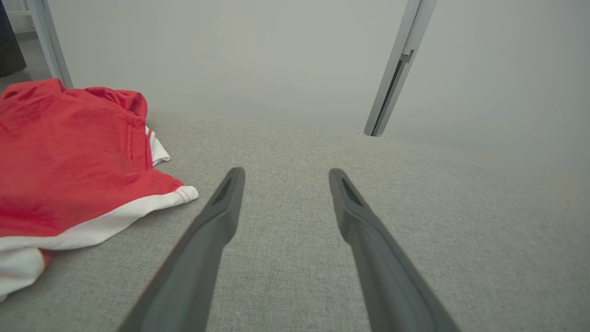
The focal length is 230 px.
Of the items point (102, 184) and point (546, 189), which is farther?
point (546, 189)

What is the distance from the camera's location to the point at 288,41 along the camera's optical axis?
0.61 meters

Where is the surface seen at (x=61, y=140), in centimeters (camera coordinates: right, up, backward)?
(-20.6, 1.7, -19.1)

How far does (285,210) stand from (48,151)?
0.21 m

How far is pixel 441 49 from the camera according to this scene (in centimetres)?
59.8

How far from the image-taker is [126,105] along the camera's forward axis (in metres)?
0.31

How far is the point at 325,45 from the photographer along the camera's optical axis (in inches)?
24.04

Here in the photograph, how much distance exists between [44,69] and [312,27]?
2.787 feet

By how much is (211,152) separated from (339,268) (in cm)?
21.4

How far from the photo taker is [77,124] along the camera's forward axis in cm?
21.1

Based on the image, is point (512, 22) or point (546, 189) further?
point (512, 22)

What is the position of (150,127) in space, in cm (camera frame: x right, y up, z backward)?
(-22.4, 5.1, -34.6)

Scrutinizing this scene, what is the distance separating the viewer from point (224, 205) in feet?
0.27

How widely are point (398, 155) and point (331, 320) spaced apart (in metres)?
0.28

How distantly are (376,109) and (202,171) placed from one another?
593 millimetres

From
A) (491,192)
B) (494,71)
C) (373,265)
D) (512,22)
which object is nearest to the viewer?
(373,265)

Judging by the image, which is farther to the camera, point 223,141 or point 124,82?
point 124,82

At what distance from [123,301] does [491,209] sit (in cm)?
39.0

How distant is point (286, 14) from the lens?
1.890 feet

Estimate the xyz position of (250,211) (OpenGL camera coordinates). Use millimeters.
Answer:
(-44, -52, -226)

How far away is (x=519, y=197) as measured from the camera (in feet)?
1.01

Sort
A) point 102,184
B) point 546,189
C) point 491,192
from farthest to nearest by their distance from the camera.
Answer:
point 546,189 > point 491,192 > point 102,184

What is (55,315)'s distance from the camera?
5.47 inches
